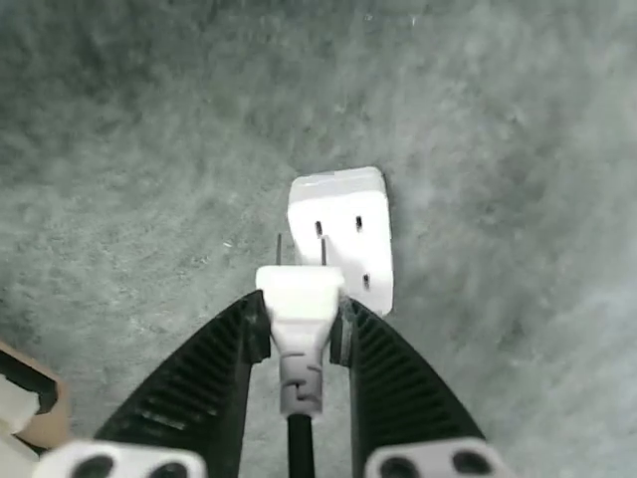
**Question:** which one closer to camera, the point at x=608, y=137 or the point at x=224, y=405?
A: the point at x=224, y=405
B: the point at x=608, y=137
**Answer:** A: the point at x=224, y=405

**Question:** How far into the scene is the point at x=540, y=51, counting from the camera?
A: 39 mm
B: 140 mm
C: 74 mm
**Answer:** B: 140 mm

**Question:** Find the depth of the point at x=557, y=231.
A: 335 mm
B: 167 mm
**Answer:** B: 167 mm

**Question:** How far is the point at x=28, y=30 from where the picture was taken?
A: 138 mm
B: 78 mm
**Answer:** A: 138 mm

